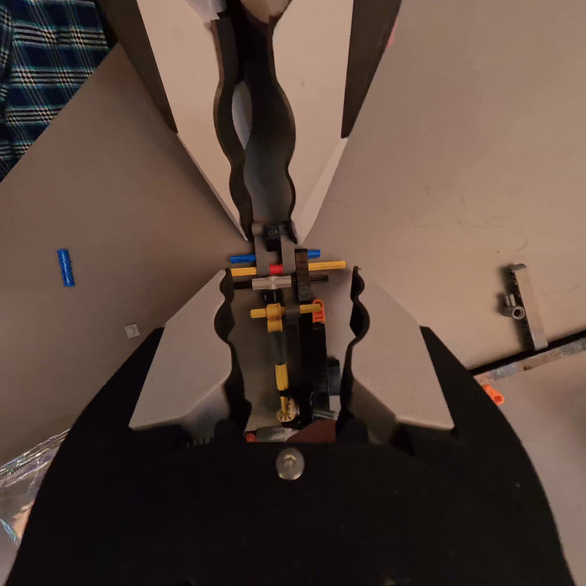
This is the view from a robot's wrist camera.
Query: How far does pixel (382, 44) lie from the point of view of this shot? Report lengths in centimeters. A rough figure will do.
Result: I'd say 8 cm.
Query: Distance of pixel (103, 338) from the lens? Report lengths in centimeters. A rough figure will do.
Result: Looks like 17 cm.
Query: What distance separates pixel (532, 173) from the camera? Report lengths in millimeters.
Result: About 151 mm.
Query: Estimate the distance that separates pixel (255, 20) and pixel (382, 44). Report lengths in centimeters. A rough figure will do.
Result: Somewhere around 12 cm.
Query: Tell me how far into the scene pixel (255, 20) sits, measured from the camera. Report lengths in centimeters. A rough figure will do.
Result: 14 cm.
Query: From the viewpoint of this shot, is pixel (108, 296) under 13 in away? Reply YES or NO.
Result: YES
